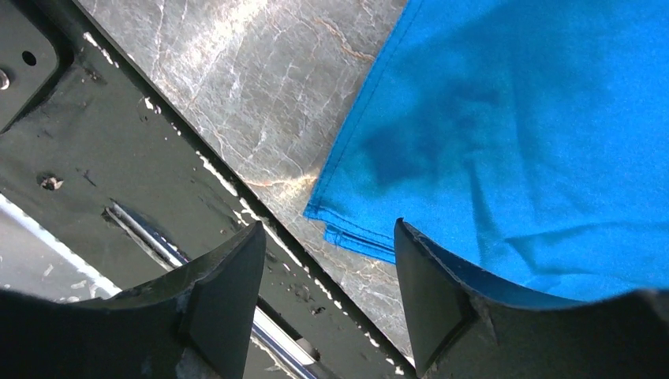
How far ahead of your fingertips is the bright blue wrinkly cloth napkin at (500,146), counting only the way the gripper faces (cm)? Answer in JSON.
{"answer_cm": 3.4}
how much do we shift the wrist sideways to center the fingers on the bright blue wrinkly cloth napkin
Use cm. Answer in JSON. Count right as positive.
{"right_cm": 7.9}
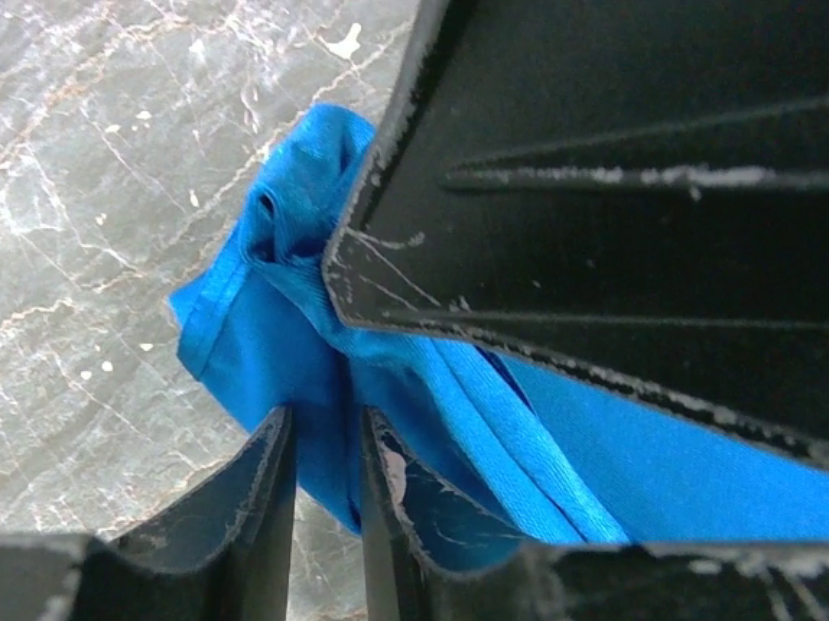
how much do we shift the wrist sideways to center the fingers on the cloth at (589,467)
Use cm. Answer in JSON. Positive means right.
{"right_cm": 6.7}
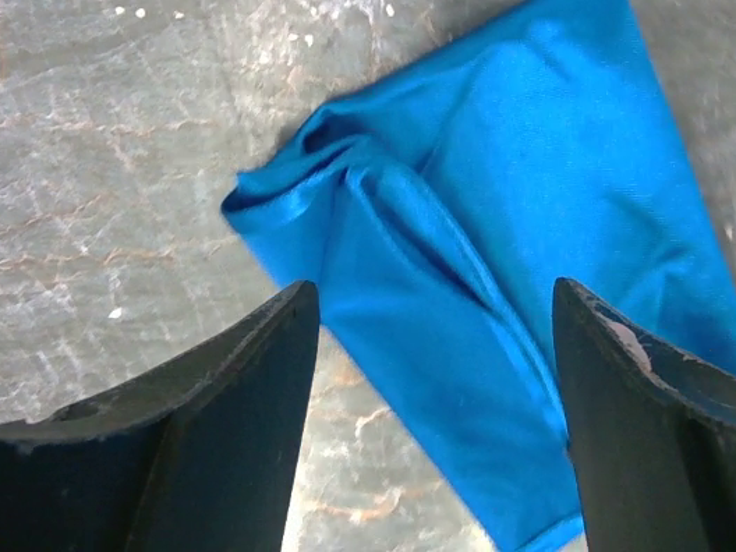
how much do we shift the wrist sideways to center the fingers on the bright blue wrinkly cloth napkin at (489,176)
Use cm. Answer in JSON. Use signs: + is right.
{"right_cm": 2.2}
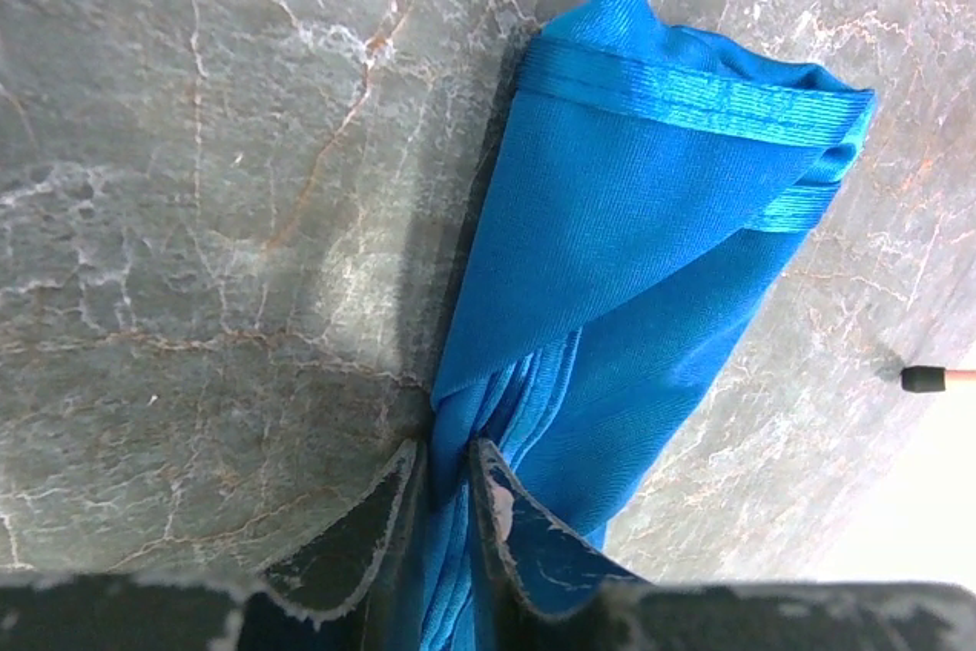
how much do we shift the wrist sideways to center the fingers on the cloth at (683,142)
Use cm. Answer in JSON. Count right as positive.
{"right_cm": 4.5}
